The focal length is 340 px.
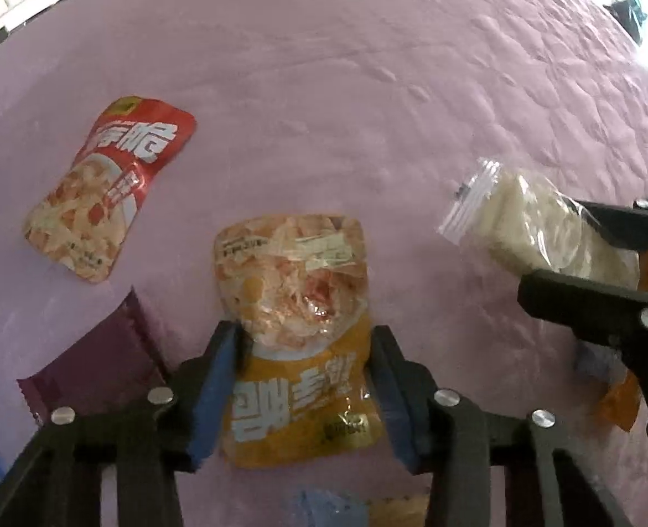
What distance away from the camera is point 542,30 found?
0.595 feet

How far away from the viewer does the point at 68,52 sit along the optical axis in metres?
0.144

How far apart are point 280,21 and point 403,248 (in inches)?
5.66

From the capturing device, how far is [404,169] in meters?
0.137

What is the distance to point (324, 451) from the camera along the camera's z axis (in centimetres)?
10.1

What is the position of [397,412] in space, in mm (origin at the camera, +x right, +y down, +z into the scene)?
(19, 39, 81)

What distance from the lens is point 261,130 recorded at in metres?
0.136

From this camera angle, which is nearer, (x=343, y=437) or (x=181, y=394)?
(x=181, y=394)

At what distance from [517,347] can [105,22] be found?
305 mm

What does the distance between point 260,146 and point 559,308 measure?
126 mm

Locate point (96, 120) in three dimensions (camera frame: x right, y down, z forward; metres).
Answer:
(-0.115, -0.071, 0.132)

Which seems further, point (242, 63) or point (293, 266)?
point (242, 63)

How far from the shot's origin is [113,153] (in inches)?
4.75

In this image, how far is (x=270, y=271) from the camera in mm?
108

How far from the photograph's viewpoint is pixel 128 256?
0.389ft

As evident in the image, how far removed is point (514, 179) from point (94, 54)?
0.234 meters

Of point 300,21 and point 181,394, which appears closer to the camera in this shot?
point 181,394

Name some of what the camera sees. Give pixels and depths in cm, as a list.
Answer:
- red snack pouch (109,189): 11.9 cm
- pink quilted bedspread (353,67): 15.0 cm
- yellow snack pouch (297,332): 10.4 cm
- dark purple packet (93,366): 10.2 cm
